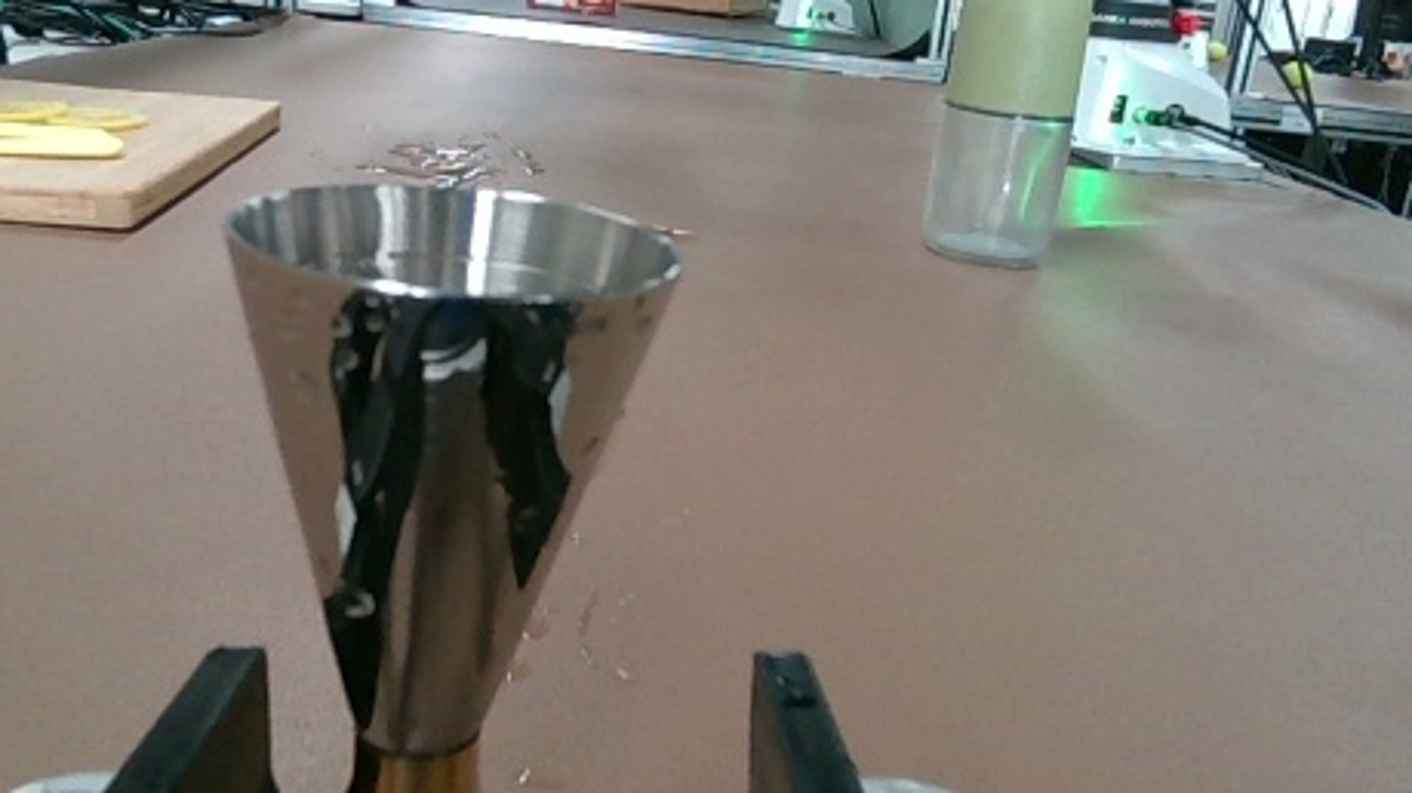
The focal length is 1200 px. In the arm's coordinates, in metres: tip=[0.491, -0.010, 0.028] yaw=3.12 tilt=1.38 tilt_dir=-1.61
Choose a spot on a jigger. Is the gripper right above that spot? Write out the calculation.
Jigger: at (447, 336)
Spot straight below the gripper: (511, 700)
Error right in the image ~ -0.008 m
Error up in the image ~ -0.039 m, after correcting for the viewing angle (in raw pixels, the point is above the landing spot)
Image right, in the arm's axes = (cos(yaw), sin(yaw)) = (cos(3.12), sin(3.12)) = (-1.000, 0.022)
Image up, in the arm's axes = (-sin(yaw), cos(yaw)) = (-0.022, -1.000)
Move = error right * image right + error up * image up = -0.008 * (-1.000, 0.022) + (-0.039) * (-0.022, -1.000) = (0.009, 0.039) m
New position = tip + move = (0.491, -0.010) + (0.009, 0.039) = (0.500, 0.029) m
Length of the move = sqrt(0.009**2 + 0.039**2) = 0.040 m
Lined up (within 0.02 m)? 0.040 >= 0.02, so no
